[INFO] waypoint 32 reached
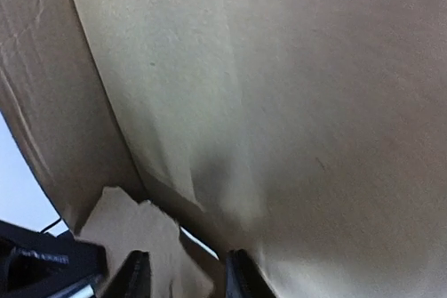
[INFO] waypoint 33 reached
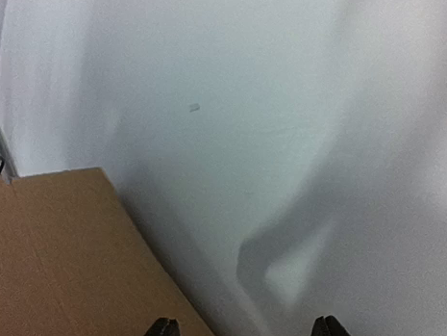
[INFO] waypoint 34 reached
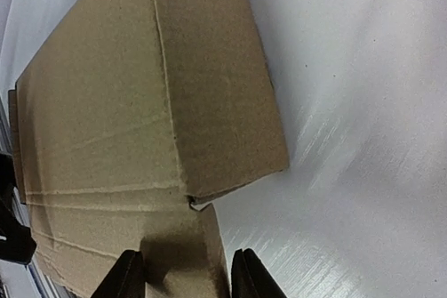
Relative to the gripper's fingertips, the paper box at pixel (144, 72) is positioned 0.5 inches left, 2.3 inches up and 1.0 inches forward.
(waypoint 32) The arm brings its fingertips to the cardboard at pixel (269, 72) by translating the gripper 0.6 inches right, 2.7 inches up and 0.2 inches back.
